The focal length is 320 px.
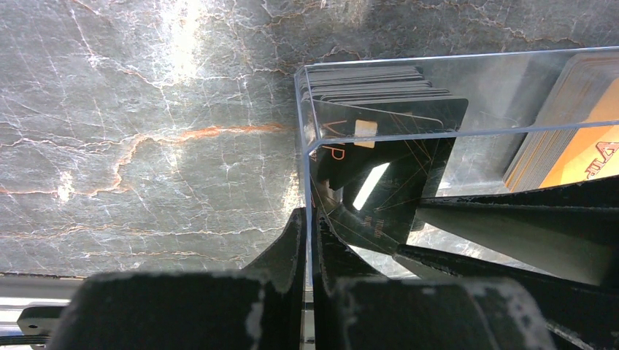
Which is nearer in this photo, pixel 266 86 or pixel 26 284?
pixel 266 86

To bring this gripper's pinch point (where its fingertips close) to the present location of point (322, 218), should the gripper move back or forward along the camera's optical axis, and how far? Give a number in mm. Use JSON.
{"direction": "back", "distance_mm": 20}

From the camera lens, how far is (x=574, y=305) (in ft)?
0.278

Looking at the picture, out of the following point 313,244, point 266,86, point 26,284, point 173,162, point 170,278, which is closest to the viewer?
point 170,278

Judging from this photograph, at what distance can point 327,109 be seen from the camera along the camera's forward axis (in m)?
0.123

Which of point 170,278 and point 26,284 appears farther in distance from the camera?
point 26,284

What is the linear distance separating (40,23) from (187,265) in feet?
0.576

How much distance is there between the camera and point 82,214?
0.193 meters

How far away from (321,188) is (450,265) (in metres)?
0.061

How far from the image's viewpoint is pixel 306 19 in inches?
5.24

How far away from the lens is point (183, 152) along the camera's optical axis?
0.172 metres

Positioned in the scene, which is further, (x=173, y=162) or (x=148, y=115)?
(x=173, y=162)

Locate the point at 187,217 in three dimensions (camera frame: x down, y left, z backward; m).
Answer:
(0.027, 0.084, -0.207)

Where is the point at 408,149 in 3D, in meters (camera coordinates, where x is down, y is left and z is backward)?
(-0.011, -0.039, -0.133)

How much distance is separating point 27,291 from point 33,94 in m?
0.182

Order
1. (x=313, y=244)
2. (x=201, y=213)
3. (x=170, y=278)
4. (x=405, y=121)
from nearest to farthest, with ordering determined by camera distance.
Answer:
(x=170, y=278) < (x=313, y=244) < (x=405, y=121) < (x=201, y=213)

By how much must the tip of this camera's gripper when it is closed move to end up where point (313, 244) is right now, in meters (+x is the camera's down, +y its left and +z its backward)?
(0.004, -0.002, 0.048)

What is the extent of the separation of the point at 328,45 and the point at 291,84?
2.5 cm

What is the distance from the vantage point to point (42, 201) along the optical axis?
0.183 metres

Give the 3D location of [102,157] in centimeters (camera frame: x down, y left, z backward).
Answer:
(-1.0, 11.3, -16.8)

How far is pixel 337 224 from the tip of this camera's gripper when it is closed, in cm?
1.5

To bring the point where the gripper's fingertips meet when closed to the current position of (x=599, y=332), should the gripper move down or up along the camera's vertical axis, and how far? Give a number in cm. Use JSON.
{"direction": "down", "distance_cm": 2.1}

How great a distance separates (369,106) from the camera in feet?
0.411

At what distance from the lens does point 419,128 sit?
123mm

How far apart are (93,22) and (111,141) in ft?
0.196

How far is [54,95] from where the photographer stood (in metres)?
0.142

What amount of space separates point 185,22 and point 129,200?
0.116m
